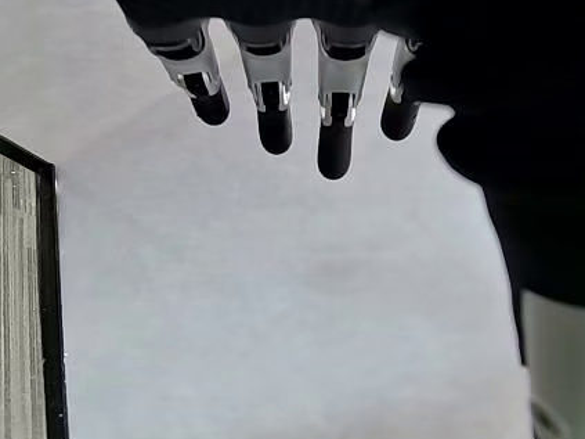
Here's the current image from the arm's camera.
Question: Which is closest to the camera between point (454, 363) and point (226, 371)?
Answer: Point (454, 363).

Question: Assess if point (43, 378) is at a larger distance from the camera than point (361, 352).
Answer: Yes.

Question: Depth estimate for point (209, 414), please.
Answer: 0.664m.

